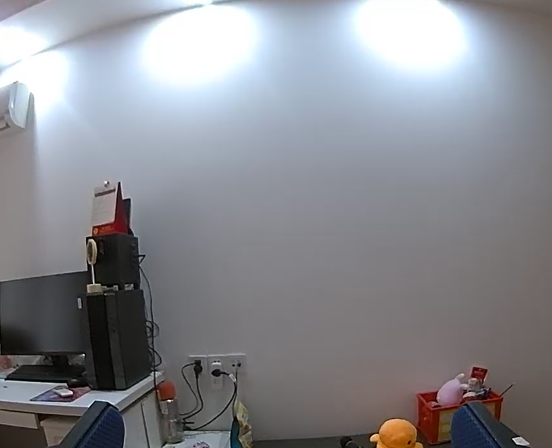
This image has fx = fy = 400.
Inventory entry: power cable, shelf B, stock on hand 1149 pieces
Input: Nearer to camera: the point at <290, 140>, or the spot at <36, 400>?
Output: spot at <36, 400>
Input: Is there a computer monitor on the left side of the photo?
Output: Yes, there is.
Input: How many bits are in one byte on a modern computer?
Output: Eight bits
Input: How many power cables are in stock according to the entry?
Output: 1149 pieces
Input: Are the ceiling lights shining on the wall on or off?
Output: The lights are on.
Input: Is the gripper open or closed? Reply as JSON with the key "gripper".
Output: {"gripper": "open"}
